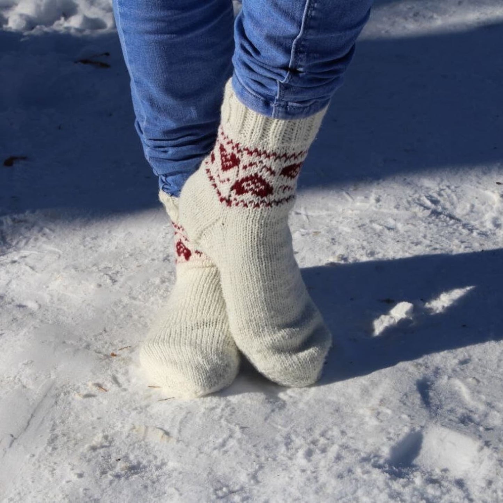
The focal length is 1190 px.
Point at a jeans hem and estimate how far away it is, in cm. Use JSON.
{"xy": [275, 105], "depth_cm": 112.2}
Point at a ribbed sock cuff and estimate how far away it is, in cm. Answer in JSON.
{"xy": [266, 125], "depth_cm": 113.8}
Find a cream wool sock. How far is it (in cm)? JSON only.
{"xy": [258, 239], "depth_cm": 120.9}
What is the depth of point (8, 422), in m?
1.23
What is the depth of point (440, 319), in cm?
137.6
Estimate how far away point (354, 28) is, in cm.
109.5
